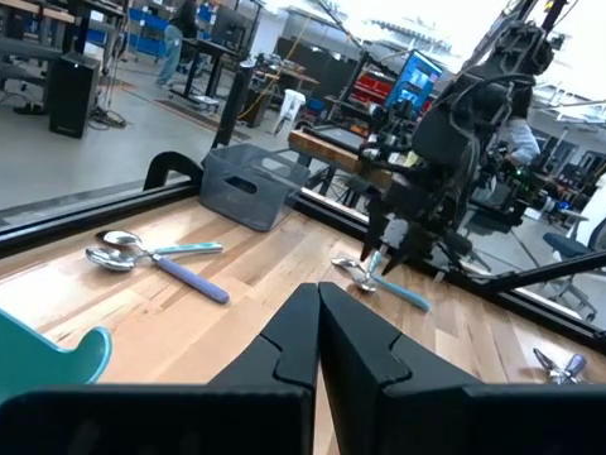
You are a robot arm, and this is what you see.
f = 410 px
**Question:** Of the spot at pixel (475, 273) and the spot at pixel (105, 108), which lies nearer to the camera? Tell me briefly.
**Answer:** The spot at pixel (475, 273), I think.

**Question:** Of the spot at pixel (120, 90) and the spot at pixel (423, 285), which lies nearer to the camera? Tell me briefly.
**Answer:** The spot at pixel (423, 285), I think.

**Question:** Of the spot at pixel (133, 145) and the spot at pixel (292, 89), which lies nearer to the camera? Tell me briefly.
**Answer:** The spot at pixel (133, 145), I think.

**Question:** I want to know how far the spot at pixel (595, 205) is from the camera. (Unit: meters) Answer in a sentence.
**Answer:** The camera is 4.09 m from the spot at pixel (595, 205).

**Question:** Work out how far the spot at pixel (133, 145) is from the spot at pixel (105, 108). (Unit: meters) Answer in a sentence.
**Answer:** That's roughly 0.69 m.

